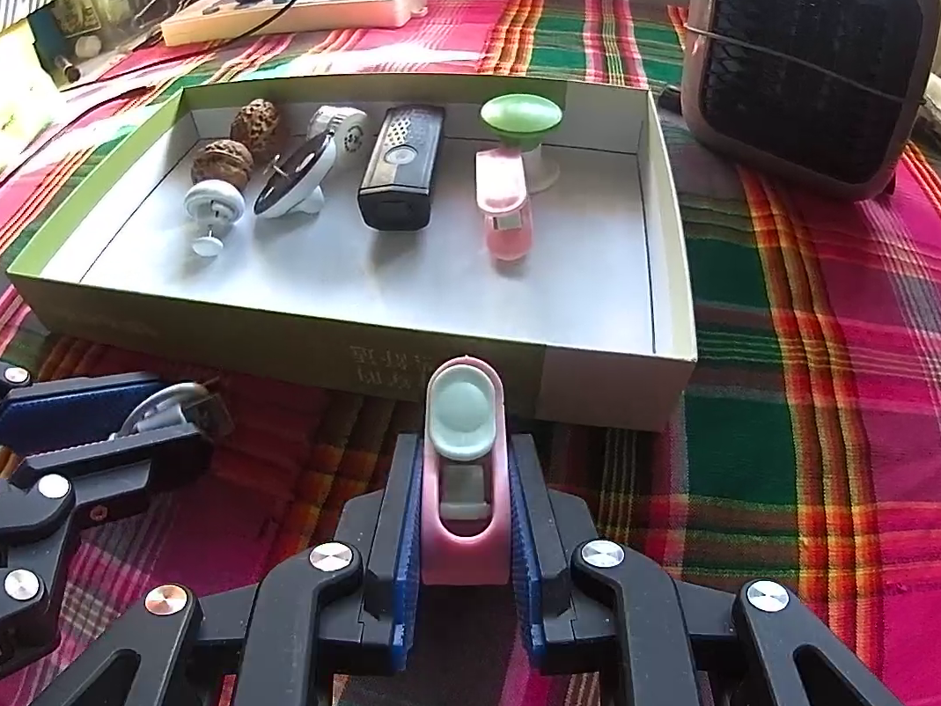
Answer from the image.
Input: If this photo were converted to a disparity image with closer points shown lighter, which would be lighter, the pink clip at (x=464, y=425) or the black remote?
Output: the pink clip
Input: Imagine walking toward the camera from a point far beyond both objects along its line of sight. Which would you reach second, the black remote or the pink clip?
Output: the pink clip
